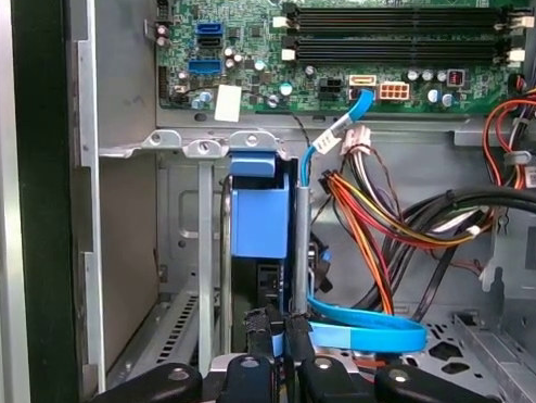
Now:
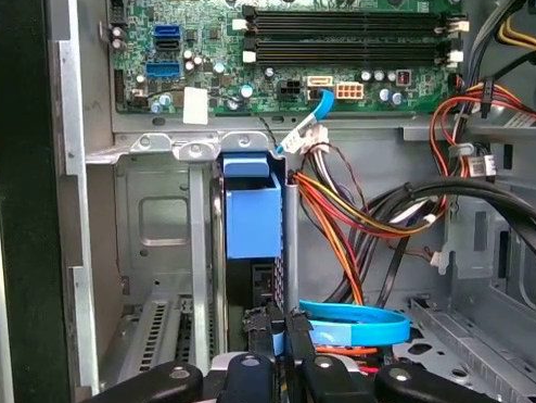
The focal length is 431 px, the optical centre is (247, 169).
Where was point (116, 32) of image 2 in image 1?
[161, 30]
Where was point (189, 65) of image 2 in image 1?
[229, 63]
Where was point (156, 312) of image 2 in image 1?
[188, 302]
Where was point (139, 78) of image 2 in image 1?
[181, 75]
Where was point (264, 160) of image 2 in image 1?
[271, 160]
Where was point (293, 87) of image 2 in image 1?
[333, 86]
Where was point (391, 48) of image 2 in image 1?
[443, 46]
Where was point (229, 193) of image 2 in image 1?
[235, 192]
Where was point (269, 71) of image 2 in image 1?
[309, 69]
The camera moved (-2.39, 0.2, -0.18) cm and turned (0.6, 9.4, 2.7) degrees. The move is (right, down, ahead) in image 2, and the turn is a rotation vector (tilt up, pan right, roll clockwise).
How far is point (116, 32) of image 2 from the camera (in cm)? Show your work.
In image 1: (161, 30)
Lens distortion: small
With the camera's turn undone = (161, 30) rotated by (-0.6, -9.4, -2.7) degrees = (78, 34)
Disparity in x = 78 - 116 = -38 px
Pixels from centre = 78 - 247 = -169 px
Depth = (focal length × move right - pixels from centre × move ahead) / disparity = (431 × (-2.39) - (-169) × (-0.18)) / (-38) = (-1030.09 - 30.42) / (-38) = -1060.51 / (-38) = 27.9 cm
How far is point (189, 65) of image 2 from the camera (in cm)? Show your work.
In image 1: (229, 63)
Lens distortion: small
With the camera's turn undone = (229, 63) rotated by (-0.6, -9.4, -2.7) degrees = (152, 68)
Disparity in x = 152 - 189 = -37 px
Pixels from centre = 152 - 247 = -95 px
Depth = (focal length × move right - pixels from centre × move ahead) / disparity = (431 × (-2.39) - (-95) × (-0.18)) / (-37) = (-1030.09 - 17.1) / (-37) = -1047.19 / (-37) = 28.3 cm
